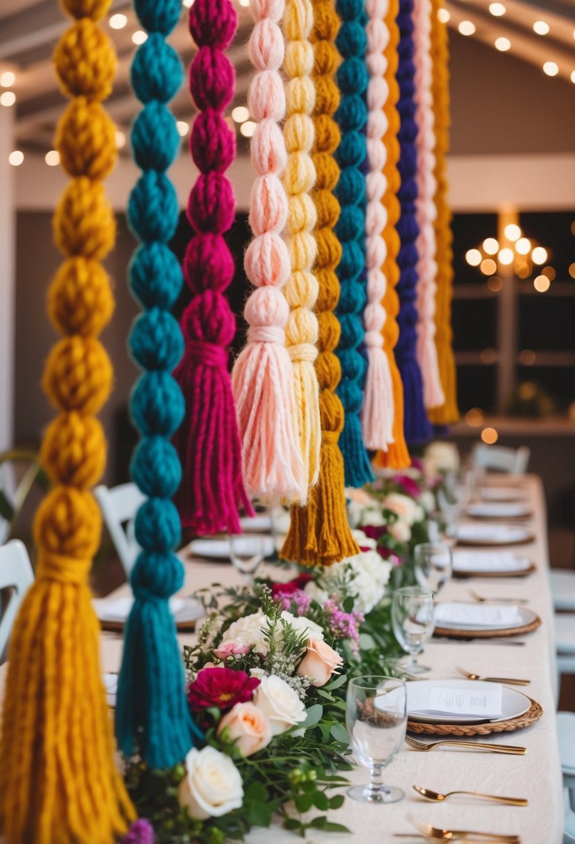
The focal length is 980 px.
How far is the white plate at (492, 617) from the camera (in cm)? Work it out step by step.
Edges: (434, 612), (538, 618)
Actual size: about 20.6 cm
Apparent size = sqrt((538 - 434)^2 + (618 - 612)^2) = 104 px
Depth = focal length * actual size / apparent size = 980 * 20.6 / 104 = 194.1 cm
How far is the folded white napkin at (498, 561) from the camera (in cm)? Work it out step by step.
Edges: (452, 562), (533, 564)
Actual size: about 21.9 cm
Apparent size = sqrt((533 - 452)^2 + (564 - 562)^2) = 81 px
Depth = focal length * actual size / apparent size = 980 * 21.9 / 81 = 265.0 cm
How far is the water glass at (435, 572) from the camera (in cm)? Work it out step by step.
Edges: (434, 542), (434, 596)
Actual size: about 10.7 cm
Apparent size = 596 - 542 = 54 px
Depth = focal length * actual size / apparent size = 980 * 10.7 / 54 = 194.2 cm
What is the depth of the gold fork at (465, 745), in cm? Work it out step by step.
Edges: (405, 742), (526, 753)
Actual size: about 16.3 cm
Apparent size = sqrt((526 - 405)^2 + (753 - 742)^2) = 121 px
Depth = focal length * actual size / apparent size = 980 * 16.3 / 121 = 132.0 cm
